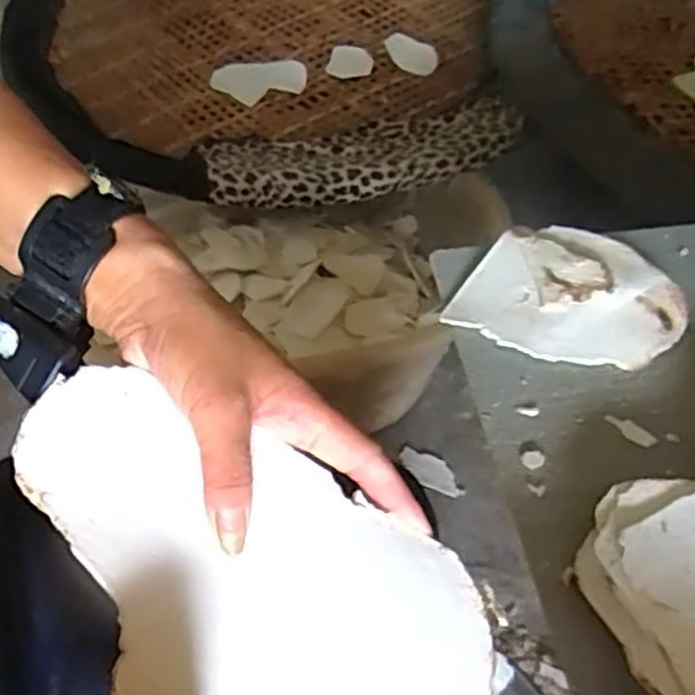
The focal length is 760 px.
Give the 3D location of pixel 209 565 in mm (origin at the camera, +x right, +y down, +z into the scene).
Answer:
(-57, 88, 304)

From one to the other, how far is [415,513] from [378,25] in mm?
1112

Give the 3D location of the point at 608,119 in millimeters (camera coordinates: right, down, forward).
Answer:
(333, -300, 1077)

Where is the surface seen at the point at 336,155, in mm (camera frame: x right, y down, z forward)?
(-20, -250, 1005)

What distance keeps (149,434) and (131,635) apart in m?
0.08

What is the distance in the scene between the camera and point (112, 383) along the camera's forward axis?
0.32m

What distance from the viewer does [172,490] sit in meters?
0.31

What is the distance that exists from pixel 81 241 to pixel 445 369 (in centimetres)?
93.3

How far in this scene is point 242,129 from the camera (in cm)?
106.9

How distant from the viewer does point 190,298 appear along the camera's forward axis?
1.023ft

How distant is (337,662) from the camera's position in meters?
0.30

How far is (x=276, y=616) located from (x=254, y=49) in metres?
1.09

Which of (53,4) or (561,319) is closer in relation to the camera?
(561,319)

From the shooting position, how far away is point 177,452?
32.2 cm

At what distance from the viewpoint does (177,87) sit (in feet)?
3.72

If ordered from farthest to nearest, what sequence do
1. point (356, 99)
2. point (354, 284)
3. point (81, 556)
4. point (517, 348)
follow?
point (356, 99) → point (354, 284) → point (517, 348) → point (81, 556)

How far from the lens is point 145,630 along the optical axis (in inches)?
11.34

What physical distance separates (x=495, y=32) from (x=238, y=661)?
1085mm

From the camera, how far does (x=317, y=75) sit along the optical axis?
3.825ft

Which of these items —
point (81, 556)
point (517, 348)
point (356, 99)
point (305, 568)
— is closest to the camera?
point (81, 556)

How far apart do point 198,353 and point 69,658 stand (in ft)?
0.66

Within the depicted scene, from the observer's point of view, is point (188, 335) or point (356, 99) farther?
point (356, 99)

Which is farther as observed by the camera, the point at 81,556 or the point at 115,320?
the point at 115,320
